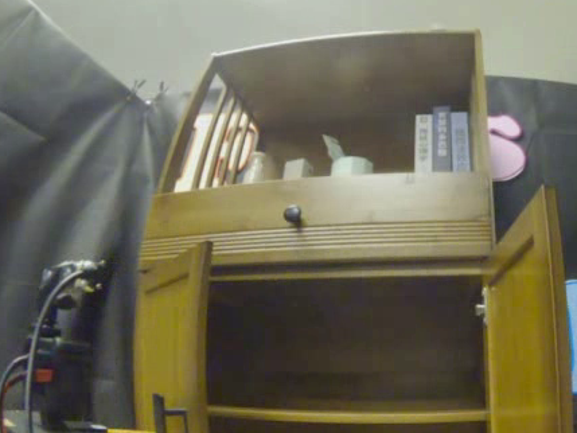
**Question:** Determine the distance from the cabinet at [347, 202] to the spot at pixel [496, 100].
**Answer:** Somewhere around 72.8 centimetres.

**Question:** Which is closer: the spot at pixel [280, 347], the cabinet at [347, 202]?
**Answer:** It looks like the cabinet at [347, 202] is nearer.

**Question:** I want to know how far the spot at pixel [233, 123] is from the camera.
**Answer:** About 109.4 centimetres.

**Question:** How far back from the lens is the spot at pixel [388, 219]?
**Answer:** Estimated at 54.2 centimetres.

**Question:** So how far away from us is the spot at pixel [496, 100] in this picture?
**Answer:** The camera is 103.2 centimetres from the spot at pixel [496, 100].

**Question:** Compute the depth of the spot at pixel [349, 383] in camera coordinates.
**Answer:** Maybe 76.5 centimetres.

